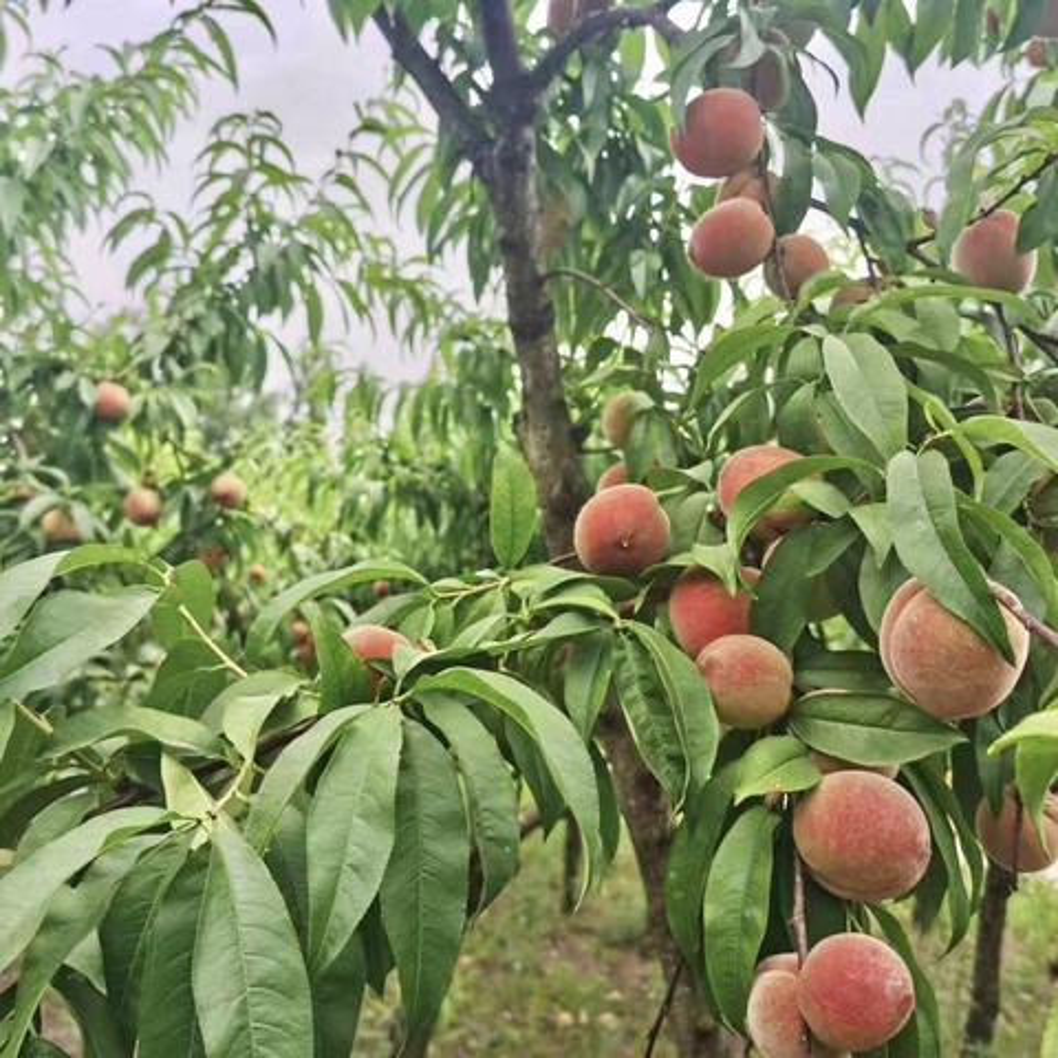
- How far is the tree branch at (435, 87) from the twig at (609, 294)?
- 25.3 cm
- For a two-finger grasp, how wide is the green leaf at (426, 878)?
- 3.9 cm
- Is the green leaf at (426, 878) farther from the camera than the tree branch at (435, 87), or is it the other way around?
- the tree branch
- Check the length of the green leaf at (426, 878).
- 14.5 cm
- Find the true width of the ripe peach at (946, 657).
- 7.3 cm
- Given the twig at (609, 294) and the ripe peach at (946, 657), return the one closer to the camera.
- the ripe peach
